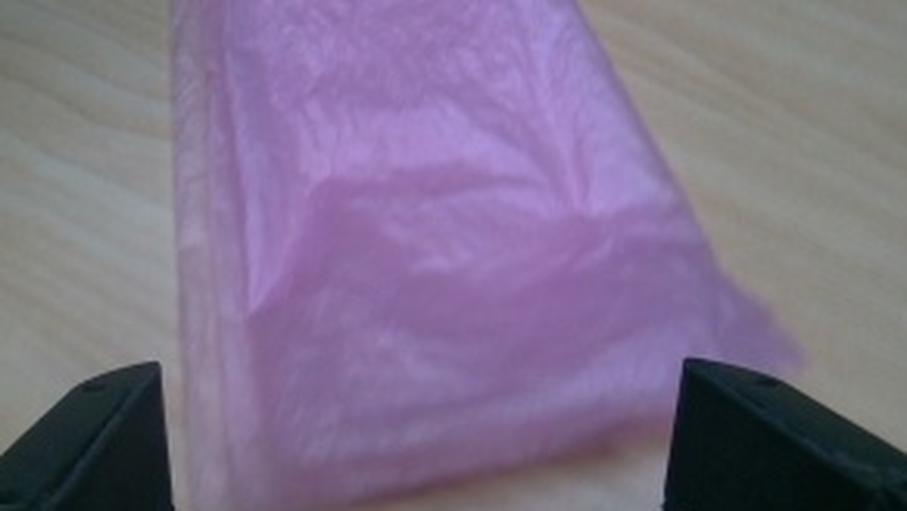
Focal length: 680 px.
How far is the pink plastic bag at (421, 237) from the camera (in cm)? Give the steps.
Real span ≈ 12.4 cm
Opposite edges: (182, 249), (696, 225)
Span in pixels = √((696 - 182)² + (249 - 225)²) = 515 px
Distance from the camera = focal length × real span / span in pixels = 680 × 12.4 / 515 = 16.4 cm
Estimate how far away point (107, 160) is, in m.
0.172
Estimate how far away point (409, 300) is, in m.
0.152
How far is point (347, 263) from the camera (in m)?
0.156
